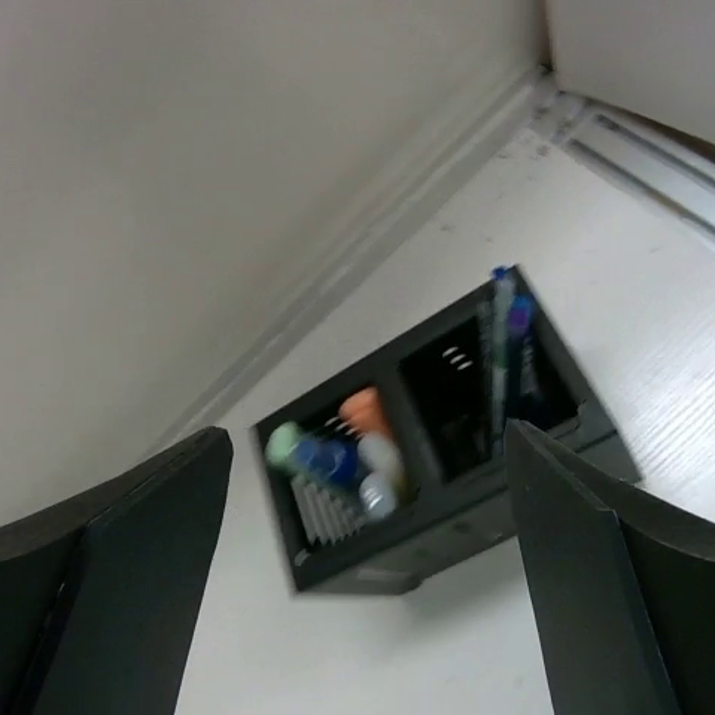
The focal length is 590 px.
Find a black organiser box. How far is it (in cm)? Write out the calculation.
Location: (429, 373)
Endpoints: (355, 363), (459, 561)
Span in the image = sqrt((459 - 355)**2 + (561 - 363)**2) = 224 px
Real span ~ 13.8 cm
Distance = focal length * real span / span in the image = 590 * 13.8 / 224 = 36.3 cm
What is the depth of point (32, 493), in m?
0.55
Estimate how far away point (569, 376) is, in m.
0.28
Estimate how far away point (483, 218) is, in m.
0.49
